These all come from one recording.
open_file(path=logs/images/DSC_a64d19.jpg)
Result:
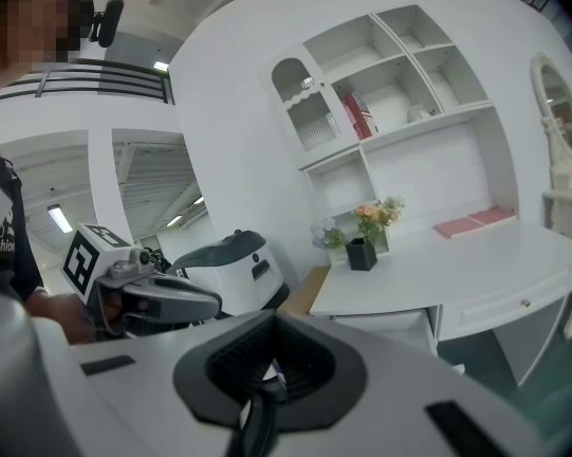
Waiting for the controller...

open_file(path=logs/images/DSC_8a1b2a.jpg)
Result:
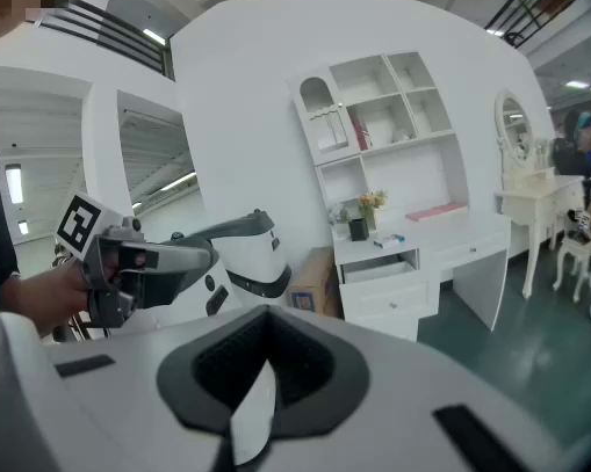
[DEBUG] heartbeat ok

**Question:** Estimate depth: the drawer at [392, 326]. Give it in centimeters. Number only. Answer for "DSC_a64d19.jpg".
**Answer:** 46.5

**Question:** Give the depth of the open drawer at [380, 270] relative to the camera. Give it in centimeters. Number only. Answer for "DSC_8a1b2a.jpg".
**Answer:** 90.3

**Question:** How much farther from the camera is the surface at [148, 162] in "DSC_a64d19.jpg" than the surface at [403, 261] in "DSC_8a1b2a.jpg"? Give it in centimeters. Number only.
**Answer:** 88.0

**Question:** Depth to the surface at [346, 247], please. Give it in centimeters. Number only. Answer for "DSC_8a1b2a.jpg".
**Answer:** 99.9

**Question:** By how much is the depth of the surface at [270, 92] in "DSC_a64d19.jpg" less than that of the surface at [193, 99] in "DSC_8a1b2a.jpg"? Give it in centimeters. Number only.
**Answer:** 61.0

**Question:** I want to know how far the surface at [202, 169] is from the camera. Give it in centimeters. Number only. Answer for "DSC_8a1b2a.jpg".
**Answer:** 148.7

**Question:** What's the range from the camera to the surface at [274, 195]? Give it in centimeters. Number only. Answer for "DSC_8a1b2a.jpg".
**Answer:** 141.3

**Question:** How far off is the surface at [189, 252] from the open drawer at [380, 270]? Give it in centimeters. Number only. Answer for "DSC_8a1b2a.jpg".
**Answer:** 94.3

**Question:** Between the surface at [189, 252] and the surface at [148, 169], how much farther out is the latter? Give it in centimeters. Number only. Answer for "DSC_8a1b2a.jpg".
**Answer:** 243.5

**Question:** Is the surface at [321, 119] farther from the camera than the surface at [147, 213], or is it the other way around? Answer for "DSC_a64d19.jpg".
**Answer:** surface at [147, 213]

